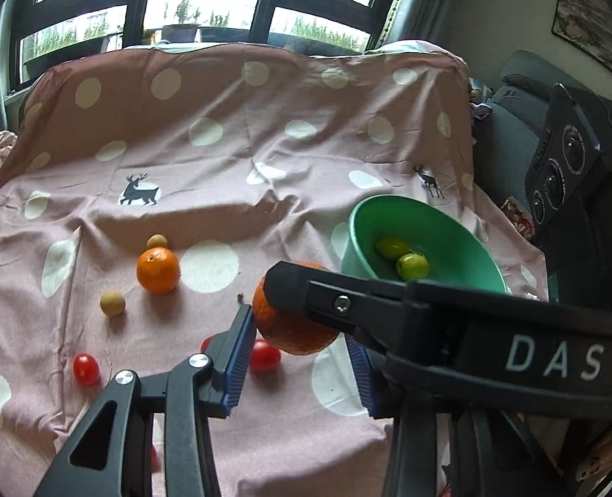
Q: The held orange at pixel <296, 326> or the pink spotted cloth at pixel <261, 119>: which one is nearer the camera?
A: The held orange is closer to the camera.
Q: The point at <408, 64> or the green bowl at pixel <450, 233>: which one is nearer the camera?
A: The green bowl at pixel <450, 233> is closer to the camera.
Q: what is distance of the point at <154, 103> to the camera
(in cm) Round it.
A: The depth is 40 centimeters.
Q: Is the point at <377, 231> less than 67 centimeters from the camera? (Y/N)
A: Y
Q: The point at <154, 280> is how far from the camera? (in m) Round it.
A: Close to 0.21 meters.
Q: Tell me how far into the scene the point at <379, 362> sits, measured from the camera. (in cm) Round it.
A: About 8 centimeters from the camera.
